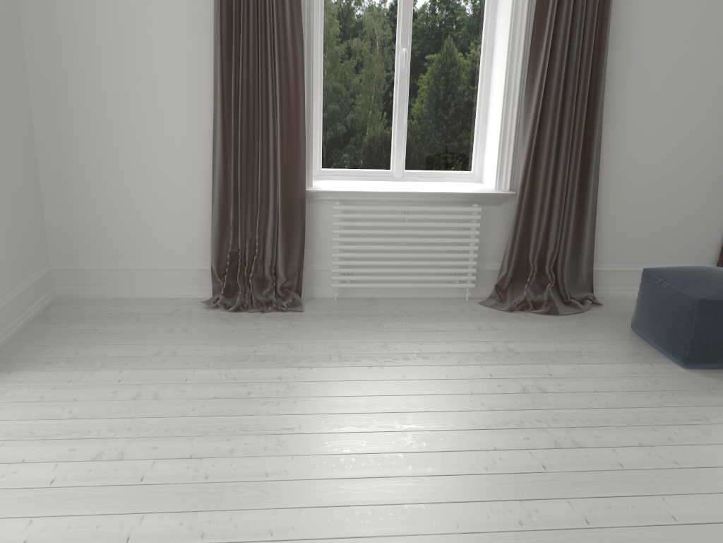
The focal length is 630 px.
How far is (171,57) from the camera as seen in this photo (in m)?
3.42

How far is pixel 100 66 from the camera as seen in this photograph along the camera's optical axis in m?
3.40

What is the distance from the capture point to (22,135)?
3313 mm

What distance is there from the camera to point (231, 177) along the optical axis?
3540 mm

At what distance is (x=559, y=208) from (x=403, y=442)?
76.9 inches

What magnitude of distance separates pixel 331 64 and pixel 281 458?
253 cm

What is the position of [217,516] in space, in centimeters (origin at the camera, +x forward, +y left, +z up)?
(192, 44, -75)

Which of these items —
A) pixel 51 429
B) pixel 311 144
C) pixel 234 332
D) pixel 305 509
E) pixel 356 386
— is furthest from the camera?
pixel 311 144

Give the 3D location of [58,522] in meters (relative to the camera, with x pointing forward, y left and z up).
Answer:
(1.87, 0.91, -0.75)

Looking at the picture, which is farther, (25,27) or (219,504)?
(25,27)

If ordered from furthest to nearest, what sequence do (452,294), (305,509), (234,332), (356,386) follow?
(452,294) → (234,332) → (356,386) → (305,509)

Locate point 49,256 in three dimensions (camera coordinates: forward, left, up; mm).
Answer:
(3670, 1831, 89)

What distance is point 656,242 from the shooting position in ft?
13.2

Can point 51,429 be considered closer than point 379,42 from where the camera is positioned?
Yes

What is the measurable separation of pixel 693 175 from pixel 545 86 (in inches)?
45.8

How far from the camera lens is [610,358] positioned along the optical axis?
3.13 metres

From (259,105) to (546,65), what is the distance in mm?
1609

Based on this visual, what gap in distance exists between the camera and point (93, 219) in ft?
11.9

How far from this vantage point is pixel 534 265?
379 cm

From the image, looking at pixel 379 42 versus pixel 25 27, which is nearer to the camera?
pixel 25 27

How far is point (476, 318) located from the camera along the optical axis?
11.9 feet

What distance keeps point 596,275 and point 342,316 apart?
1.69 meters

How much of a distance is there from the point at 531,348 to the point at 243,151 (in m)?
1.87
